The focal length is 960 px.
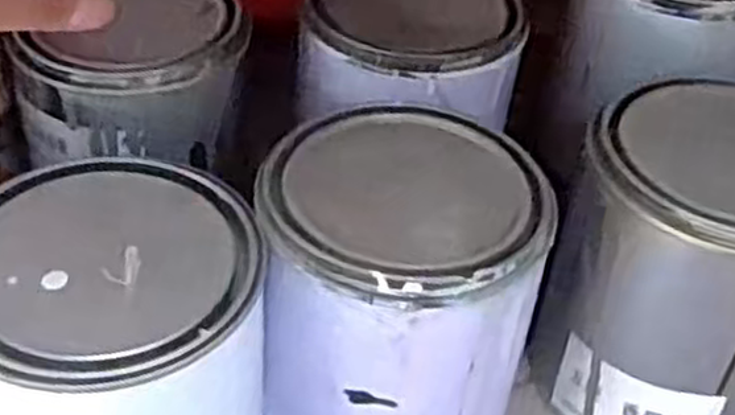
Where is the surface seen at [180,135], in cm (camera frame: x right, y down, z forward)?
(-7.9, -3.0, 40.1)

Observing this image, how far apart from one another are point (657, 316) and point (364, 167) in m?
0.131

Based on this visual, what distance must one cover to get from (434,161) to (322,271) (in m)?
0.064

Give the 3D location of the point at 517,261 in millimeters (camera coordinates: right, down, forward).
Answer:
(50, 18, 322)

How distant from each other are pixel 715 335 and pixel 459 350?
11.0cm

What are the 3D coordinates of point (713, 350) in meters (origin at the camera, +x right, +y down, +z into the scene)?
(0.133, 0.055, 0.376)

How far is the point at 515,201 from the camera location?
34.1 centimetres

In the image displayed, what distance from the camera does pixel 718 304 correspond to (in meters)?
0.362

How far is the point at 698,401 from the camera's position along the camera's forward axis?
39.2 cm

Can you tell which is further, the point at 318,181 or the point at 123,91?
the point at 123,91

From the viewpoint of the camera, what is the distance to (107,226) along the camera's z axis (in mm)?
319

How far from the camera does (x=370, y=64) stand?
409mm

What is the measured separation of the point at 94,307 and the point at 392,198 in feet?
0.354

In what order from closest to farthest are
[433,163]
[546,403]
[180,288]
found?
[180,288]
[433,163]
[546,403]

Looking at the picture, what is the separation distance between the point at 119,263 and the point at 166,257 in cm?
1.6

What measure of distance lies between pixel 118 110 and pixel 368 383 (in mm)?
151

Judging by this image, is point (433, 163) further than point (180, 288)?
Yes

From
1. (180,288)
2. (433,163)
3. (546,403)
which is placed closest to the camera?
(180,288)

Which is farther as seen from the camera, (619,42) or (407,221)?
(619,42)

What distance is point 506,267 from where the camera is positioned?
12.49 inches

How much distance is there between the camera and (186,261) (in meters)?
0.315

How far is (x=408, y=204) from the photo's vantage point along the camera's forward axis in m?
0.338

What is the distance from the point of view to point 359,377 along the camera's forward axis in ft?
1.100
